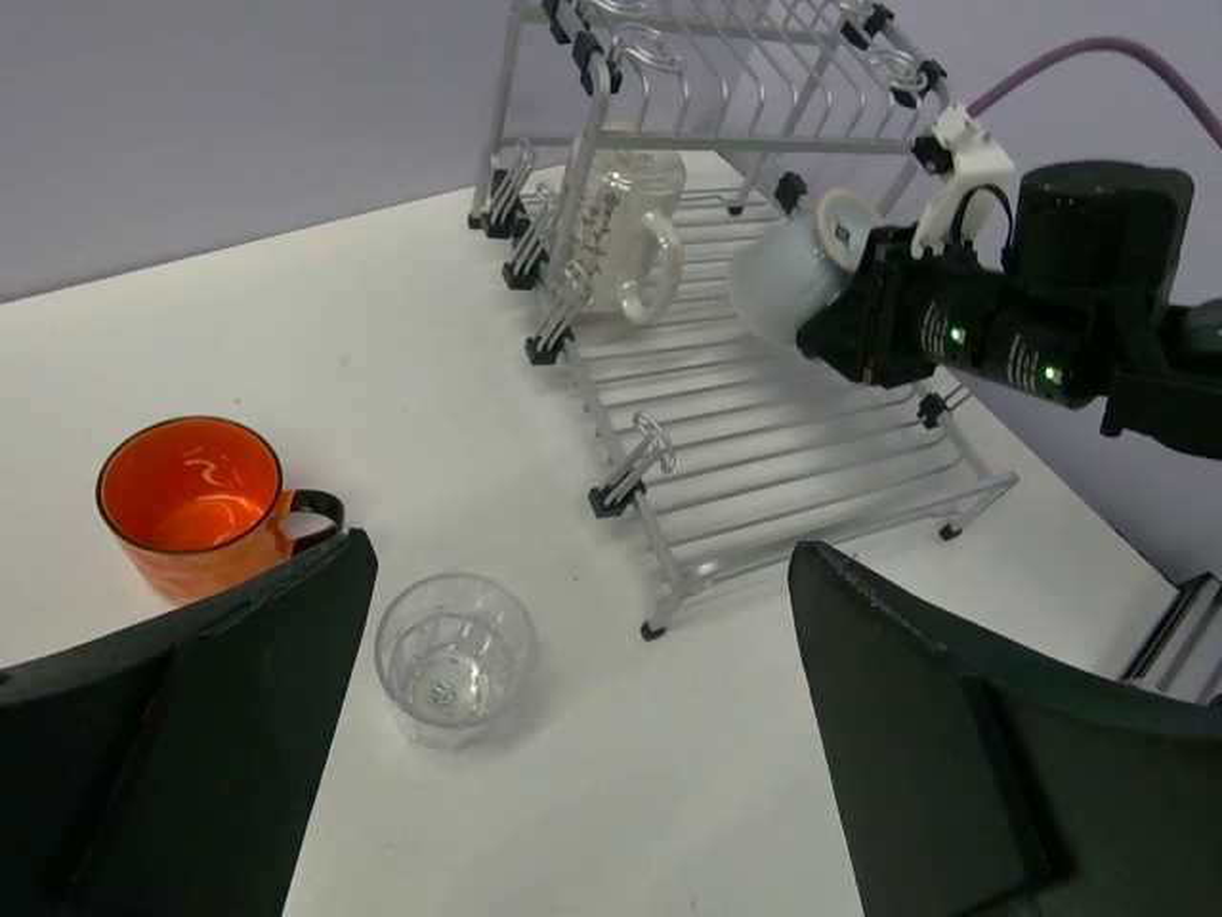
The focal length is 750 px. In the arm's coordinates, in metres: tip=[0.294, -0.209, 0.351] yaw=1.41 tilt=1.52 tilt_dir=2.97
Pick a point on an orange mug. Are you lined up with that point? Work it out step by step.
Orange mug: at (193, 497)
Where the gripper would land, going straight down: (436, 844)
Gap right in the image ≈ -0.178 m
Gap up in the image ≈ 0.178 m
Image right, in the arm's axes = (cos(yaw), sin(yaw)) = (cos(1.41), sin(1.41)) = (0.160, 0.987)
Image up, in the arm's axes = (-sin(yaw), cos(yaw)) = (-0.987, 0.160)
Move = gap right × image right + gap up × image up = -0.178 × (0.160, 0.987) + 0.178 × (-0.987, 0.160) = (-0.204, -0.147) m
Goal = tip + move = (0.294, -0.209) + (-0.204, -0.147) = (0.090, -0.356) m
Distance to move = √((-0.204)² + (-0.147)²) = 0.251 m
Lined up (within 0.02 m)? 0.251 ≥ 0.02, so no
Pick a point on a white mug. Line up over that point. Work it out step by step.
White mug: at (625, 234)
Where the gripper would land, going straight down: (436, 844)
Gap right in the image ≈ 0.068 m
Gap up in the image ≈ 0.386 m
Image right, in the arm's axes = (cos(yaw), sin(yaw)) = (cos(1.41), sin(1.41)) = (0.160, 0.987)
Image up, in the arm's axes = (-sin(yaw), cos(yaw)) = (-0.987, 0.160)
Move = gap right × image right + gap up × image up = 0.068 × (0.160, 0.987) + 0.386 × (-0.987, 0.160) = (-0.370, 0.129) m
Goal = tip + move = (0.294, -0.209) + (-0.370, 0.129) = (-0.076, -0.080) m
Distance to move = √((-0.370)² + 0.129²) = 0.392 m
Already lined up (within 0.02 m)? 0.392 ≥ 0.02, so no
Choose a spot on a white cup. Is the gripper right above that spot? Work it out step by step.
White cup: at (795, 268)
Where the gripper would land, going straight down: (436, 844)
Gap right in the image ≈ 0.183 m
Gap up in the image ≈ 0.348 m
Image right, in the arm's axes = (cos(yaw), sin(yaw)) = (cos(1.41), sin(1.41)) = (0.160, 0.987)
Image up, in the arm's axes = (-sin(yaw), cos(yaw)) = (-0.987, 0.160)
Move = gap right × image right + gap up × image up = 0.183 × (0.160, 0.987) + 0.348 × (-0.987, 0.160) = (-0.314, 0.236) m
Goal = tip + move = (0.294, -0.209) + (-0.314, 0.236) = (-0.020, 0.027) m
Distance to move = √((-0.314)² + 0.236²) = 0.393 m
Lined up (within 0.02 m)? 0.393 ≥ 0.02, so no
